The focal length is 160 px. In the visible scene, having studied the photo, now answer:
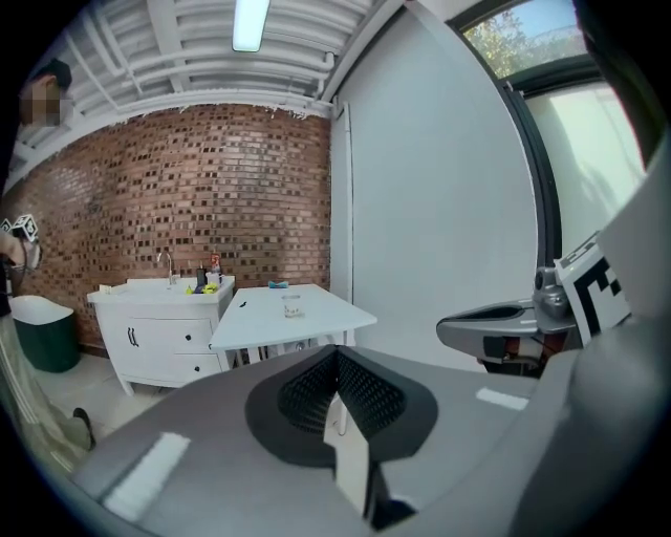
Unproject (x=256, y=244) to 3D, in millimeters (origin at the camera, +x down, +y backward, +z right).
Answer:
(-186, -1205, -643)

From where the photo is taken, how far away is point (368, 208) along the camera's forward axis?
0.94m

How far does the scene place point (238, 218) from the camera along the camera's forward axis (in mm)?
1128

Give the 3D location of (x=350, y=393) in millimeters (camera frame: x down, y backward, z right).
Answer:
(81, -85, 10)

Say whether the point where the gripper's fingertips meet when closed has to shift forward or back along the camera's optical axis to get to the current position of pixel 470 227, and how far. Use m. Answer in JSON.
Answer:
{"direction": "forward", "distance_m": 0.335}

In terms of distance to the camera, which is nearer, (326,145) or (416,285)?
(416,285)

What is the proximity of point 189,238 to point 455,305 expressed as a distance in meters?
1.71

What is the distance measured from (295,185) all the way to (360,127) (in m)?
0.71

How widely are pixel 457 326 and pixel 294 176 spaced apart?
1.52 m

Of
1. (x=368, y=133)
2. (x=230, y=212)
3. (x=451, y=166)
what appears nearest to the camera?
(x=451, y=166)

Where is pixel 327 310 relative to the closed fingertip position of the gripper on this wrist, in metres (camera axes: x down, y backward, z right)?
(0.141, -0.585, -0.042)

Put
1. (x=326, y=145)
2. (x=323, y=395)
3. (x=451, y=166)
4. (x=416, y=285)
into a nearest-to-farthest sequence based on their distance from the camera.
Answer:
(x=323, y=395)
(x=451, y=166)
(x=416, y=285)
(x=326, y=145)

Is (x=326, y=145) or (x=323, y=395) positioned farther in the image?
(x=326, y=145)

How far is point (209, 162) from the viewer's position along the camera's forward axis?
96.3 centimetres

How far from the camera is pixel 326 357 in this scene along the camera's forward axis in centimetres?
9.3

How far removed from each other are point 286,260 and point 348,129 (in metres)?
1.21

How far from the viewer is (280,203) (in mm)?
1254

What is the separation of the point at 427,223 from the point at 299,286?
951 mm

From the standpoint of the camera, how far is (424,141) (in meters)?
0.54

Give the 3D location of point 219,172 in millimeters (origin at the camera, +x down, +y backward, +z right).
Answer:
(-786, -1016, -952)

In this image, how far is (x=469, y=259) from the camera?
459mm

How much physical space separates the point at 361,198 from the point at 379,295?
636 mm

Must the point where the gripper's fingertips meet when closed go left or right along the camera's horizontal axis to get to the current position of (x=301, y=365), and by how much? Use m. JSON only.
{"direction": "left", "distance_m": 0.027}

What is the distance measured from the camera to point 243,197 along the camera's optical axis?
1.13 metres

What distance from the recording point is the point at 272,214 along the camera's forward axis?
1.24 m

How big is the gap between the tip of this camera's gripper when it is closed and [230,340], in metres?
0.46

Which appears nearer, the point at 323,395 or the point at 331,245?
the point at 323,395
